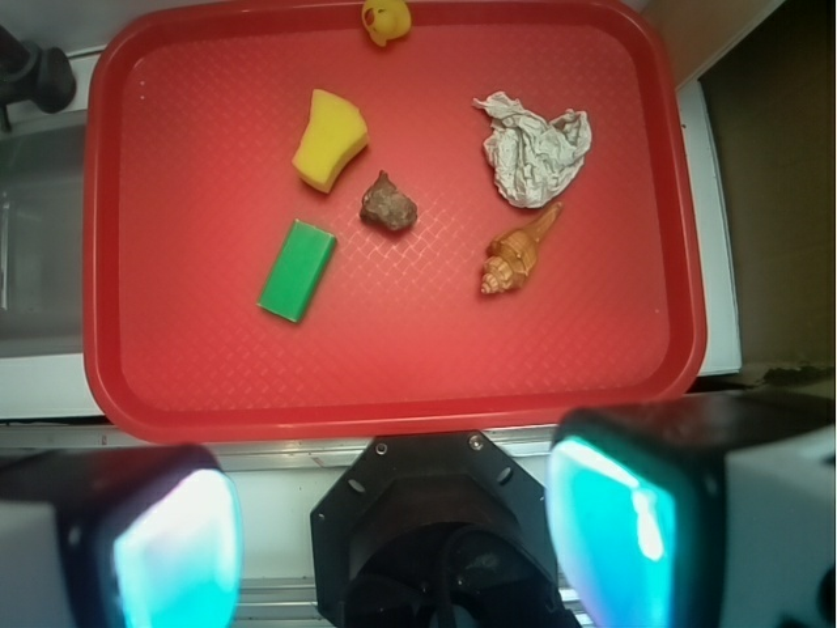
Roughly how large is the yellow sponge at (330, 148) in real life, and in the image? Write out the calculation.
True size: about 6.0 cm
Endpoints: (318, 189), (345, 100)
Size in the image = sqrt((345 - 318)^2 + (189 - 100)^2) = 93 px
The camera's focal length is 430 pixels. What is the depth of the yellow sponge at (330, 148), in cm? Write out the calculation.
Distance from the camera = focal length * true size / size in the image = 430 * 6.0 / 93 = 27.7 cm
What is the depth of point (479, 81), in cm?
29.5
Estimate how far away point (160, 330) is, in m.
0.28
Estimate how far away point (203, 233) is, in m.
0.29
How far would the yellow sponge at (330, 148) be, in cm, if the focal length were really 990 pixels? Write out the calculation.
Distance from the camera = focal length * true size / size in the image = 990 * 6.0 / 93 = 63.9 cm
